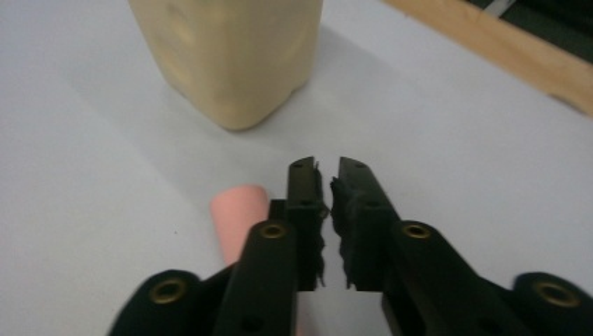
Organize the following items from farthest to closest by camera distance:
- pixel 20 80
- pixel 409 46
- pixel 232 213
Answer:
1. pixel 409 46
2. pixel 20 80
3. pixel 232 213

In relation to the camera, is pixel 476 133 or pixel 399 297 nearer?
pixel 399 297

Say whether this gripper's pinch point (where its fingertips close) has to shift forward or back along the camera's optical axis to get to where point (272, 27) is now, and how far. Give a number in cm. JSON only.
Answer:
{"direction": "forward", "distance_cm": 2.7}

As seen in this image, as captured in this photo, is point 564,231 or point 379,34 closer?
point 564,231

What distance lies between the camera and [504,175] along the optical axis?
196 mm

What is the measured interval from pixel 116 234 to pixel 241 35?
120 mm

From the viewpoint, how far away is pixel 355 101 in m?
0.215

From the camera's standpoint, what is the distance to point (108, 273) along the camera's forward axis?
0.151 meters

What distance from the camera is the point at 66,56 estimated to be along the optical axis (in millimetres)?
213

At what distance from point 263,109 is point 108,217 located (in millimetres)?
105

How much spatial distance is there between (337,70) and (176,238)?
0.524 feet

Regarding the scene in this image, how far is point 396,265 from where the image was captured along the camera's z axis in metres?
0.066

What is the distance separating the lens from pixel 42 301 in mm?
144

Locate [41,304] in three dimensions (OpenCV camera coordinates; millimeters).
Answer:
(-120, 65, 143)

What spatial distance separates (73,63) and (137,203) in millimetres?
122

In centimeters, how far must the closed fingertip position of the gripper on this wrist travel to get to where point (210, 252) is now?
8.1

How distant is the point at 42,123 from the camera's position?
7.37 inches

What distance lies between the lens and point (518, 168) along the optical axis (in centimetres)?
19.9

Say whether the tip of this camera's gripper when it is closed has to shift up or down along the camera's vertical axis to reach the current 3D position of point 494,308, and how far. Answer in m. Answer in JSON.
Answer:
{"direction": "down", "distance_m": 0.017}

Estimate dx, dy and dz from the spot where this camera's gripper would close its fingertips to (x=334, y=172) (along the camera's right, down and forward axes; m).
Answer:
(0.015, -0.003, 0.075)

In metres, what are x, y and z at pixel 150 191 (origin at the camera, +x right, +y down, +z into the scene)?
(-0.083, 0.013, 0.173)

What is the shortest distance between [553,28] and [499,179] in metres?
1.616

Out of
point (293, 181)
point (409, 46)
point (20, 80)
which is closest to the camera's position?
point (293, 181)

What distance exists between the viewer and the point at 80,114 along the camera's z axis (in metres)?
0.193

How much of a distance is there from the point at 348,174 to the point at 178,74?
12.7 cm

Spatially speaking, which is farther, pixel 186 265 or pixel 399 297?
pixel 186 265

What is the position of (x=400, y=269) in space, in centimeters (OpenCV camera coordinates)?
(2.2, 2.2, 6.4)
